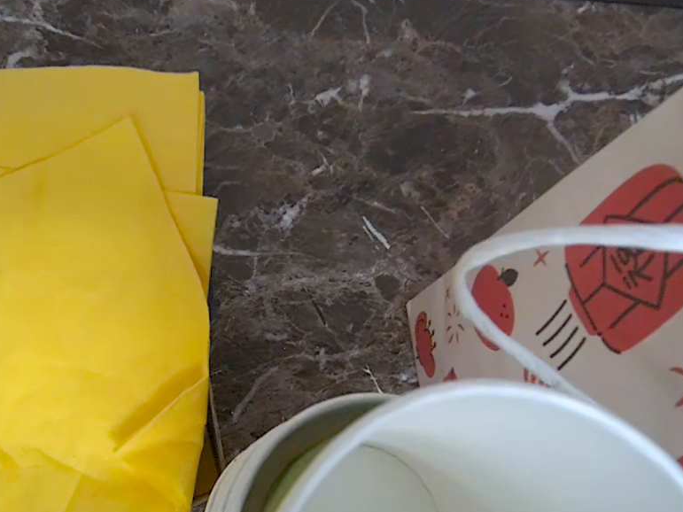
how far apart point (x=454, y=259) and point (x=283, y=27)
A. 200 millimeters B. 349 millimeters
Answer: A.
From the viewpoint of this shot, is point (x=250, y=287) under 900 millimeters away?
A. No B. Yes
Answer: B.
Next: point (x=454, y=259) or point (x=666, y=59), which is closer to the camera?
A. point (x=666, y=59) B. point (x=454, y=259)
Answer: B.
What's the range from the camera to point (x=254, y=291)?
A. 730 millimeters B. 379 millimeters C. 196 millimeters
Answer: B.
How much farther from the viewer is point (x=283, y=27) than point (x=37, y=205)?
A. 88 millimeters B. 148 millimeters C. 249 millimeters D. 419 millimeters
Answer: B.
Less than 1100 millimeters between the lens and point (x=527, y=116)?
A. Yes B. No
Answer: A.
